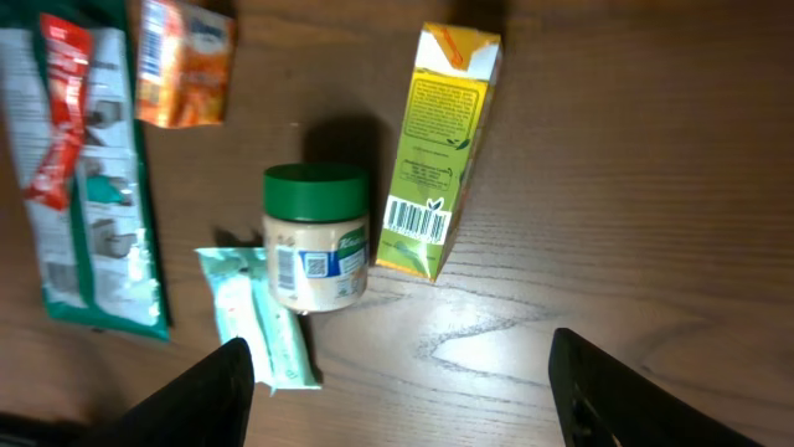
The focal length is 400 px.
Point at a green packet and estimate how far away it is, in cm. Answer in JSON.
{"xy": [252, 317], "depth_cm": 30.8}
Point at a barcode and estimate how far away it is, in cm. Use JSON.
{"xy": [419, 222], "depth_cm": 21.9}
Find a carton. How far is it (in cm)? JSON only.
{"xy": [459, 54], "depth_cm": 19.3}
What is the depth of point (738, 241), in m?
0.233
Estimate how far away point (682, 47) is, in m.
0.215
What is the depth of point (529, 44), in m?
0.233
